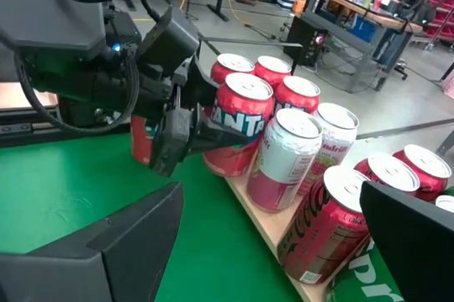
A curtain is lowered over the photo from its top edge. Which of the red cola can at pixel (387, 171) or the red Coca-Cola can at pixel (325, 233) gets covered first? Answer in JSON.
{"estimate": "the red cola can"}

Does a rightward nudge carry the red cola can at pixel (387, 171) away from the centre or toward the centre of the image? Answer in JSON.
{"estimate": "away from the centre"}

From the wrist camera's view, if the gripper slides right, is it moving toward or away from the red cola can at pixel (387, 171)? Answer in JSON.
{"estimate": "toward"}

